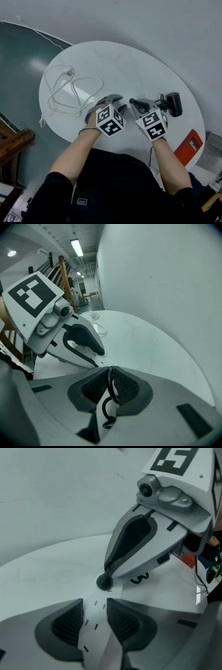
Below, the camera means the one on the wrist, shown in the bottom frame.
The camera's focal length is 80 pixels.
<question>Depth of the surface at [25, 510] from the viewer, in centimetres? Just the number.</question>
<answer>14.9</answer>
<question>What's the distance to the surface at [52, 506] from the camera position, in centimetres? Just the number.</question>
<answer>20.7</answer>
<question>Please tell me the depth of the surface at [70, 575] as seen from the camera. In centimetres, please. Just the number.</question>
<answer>17.1</answer>
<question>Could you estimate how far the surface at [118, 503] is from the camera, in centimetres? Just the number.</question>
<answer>41.2</answer>
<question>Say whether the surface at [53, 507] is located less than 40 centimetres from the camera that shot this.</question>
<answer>Yes</answer>
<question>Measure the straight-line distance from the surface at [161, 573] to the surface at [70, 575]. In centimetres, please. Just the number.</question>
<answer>25.5</answer>
